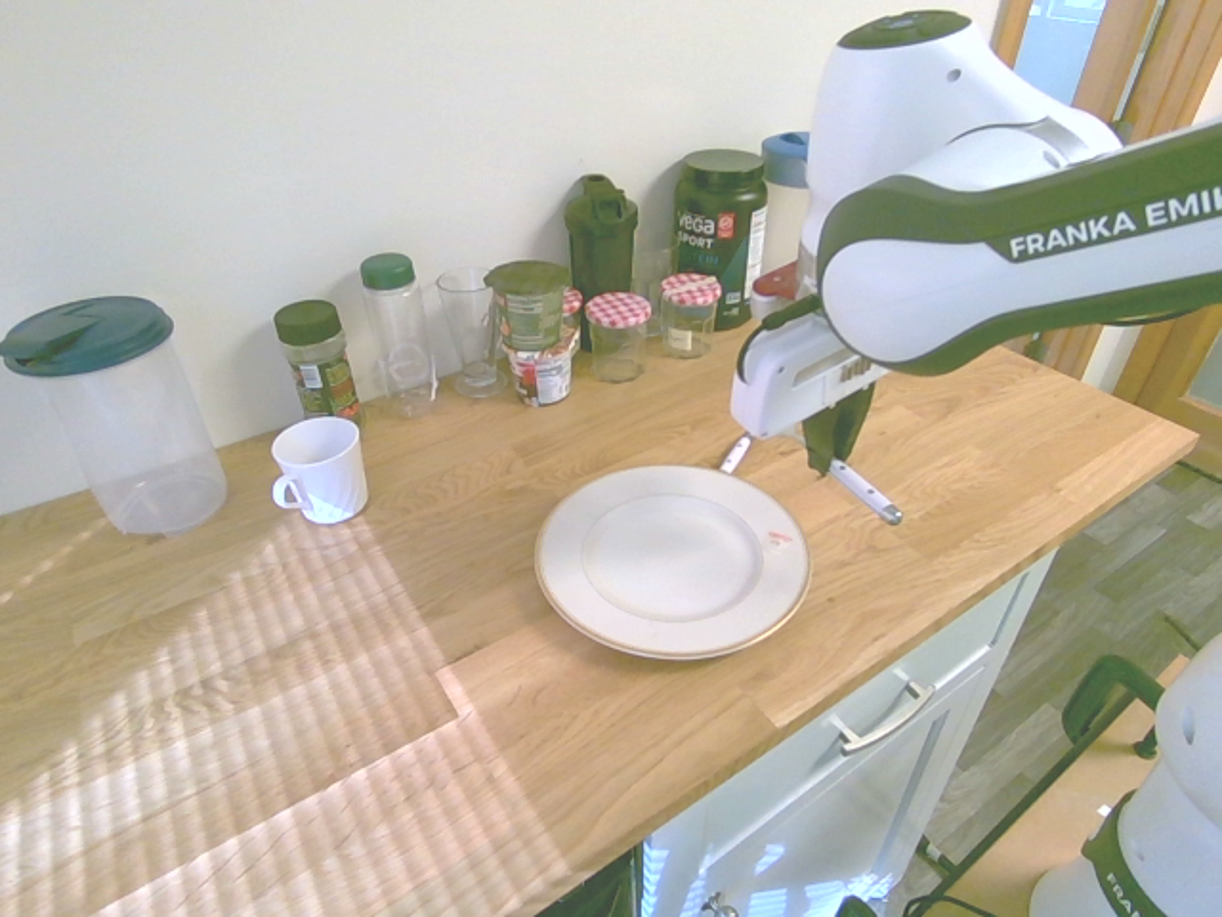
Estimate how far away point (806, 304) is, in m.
0.504
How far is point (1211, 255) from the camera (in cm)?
27.7
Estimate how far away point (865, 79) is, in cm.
39.8
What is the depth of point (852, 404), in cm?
59.6
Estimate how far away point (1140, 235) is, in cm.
28.6
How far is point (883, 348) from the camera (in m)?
0.380
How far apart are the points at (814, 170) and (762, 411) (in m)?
0.159
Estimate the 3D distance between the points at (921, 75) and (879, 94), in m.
0.021
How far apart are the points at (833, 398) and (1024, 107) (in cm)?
22.9
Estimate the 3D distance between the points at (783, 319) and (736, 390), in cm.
6.3
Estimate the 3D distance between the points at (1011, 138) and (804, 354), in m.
0.177
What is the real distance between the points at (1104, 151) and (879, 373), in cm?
22.3
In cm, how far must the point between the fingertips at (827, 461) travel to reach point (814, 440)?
4.0
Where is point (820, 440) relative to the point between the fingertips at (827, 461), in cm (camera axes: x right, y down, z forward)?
-1.8, -1.7, -4.0
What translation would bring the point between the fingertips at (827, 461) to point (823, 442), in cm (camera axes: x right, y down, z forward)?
-1.6, -1.6, -4.4
